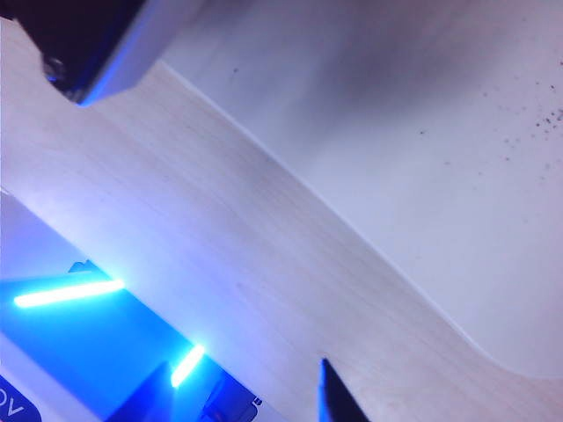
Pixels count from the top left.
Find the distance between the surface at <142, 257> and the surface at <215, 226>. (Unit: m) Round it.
0.06 m.
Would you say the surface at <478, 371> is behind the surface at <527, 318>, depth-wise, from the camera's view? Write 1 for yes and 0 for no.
1
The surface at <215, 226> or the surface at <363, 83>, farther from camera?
The surface at <215, 226>.
